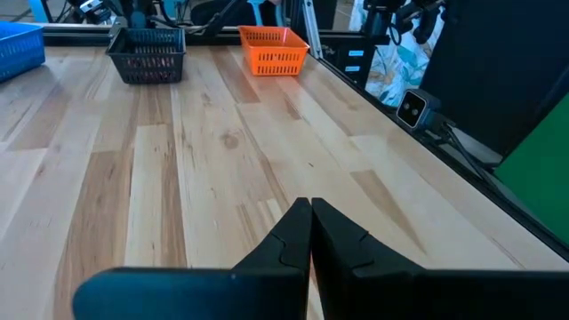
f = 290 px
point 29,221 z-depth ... 0.237 meters.
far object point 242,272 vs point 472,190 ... Point 472,190.
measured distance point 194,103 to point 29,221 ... 0.247 meters.
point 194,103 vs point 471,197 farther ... Point 194,103.
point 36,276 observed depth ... 0.202 meters.
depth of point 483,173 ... 0.347 meters.
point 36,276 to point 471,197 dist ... 0.401 meters.
